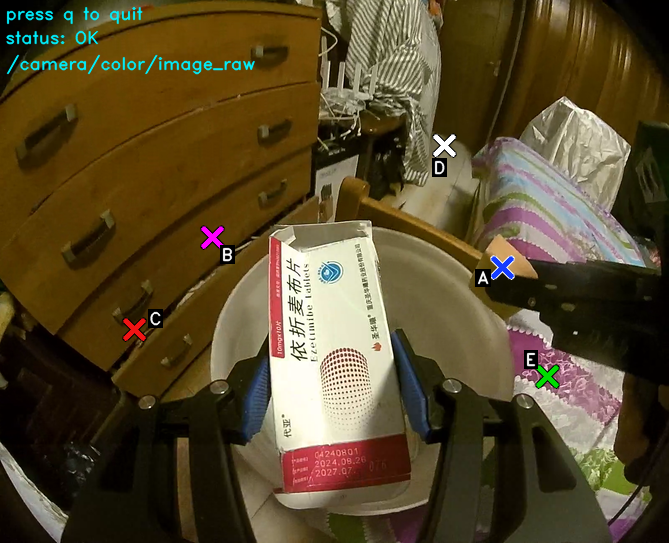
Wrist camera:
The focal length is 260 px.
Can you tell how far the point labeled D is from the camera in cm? About 191.5 cm.
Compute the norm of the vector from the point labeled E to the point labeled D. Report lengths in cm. About 226.5 cm.
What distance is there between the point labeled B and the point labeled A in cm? About 53.8 cm.
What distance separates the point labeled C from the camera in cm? About 39.6 cm.
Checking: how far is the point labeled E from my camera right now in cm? About 18.2 cm.
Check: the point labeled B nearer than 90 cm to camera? Yep.
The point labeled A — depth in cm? About 12.5 cm.
